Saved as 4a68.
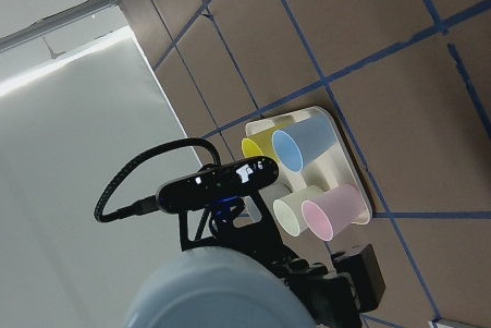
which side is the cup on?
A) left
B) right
B)
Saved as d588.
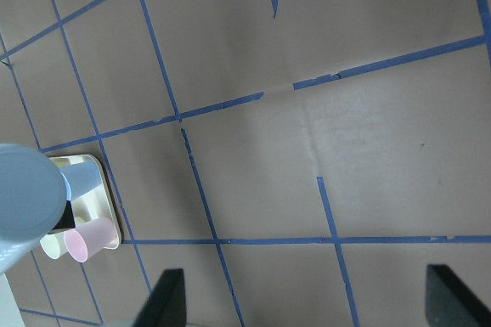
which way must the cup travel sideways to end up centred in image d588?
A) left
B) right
B)
